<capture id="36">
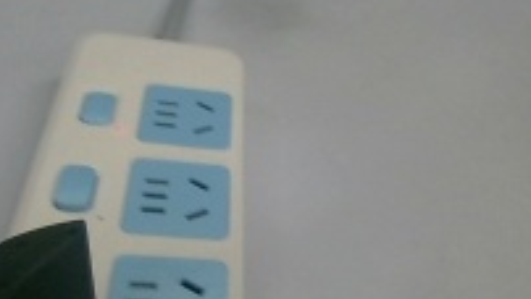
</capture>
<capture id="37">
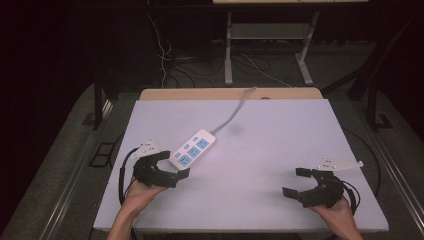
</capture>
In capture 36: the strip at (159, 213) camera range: 191 mm.
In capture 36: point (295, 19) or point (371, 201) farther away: Point (295, 19).
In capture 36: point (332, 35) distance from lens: 340 mm.
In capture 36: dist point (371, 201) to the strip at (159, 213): 101 mm.
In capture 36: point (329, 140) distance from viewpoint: 275 mm.
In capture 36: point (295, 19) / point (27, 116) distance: 162 mm.
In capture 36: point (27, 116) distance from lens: 255 mm.
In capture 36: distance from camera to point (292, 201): 243 mm.
